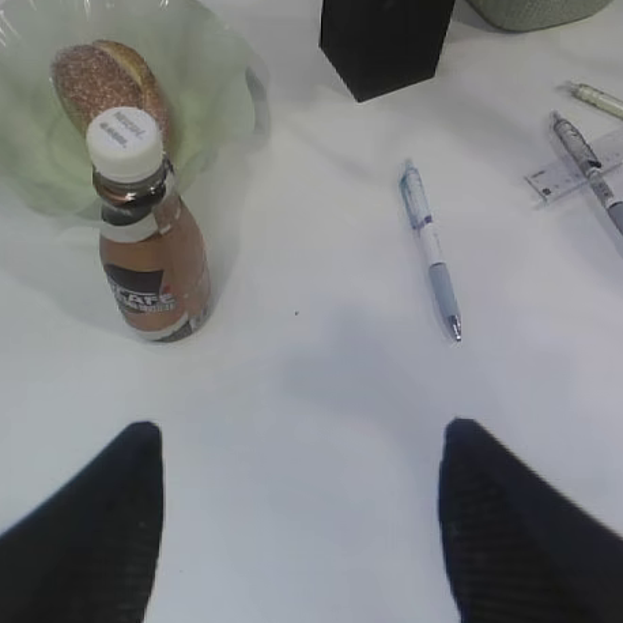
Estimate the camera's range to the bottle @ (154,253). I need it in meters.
About 0.343 meters
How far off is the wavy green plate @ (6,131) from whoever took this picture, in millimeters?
About 485 millimeters
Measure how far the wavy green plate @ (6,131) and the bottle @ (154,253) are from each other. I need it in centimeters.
About 21.8 centimeters
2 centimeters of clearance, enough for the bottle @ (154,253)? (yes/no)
No
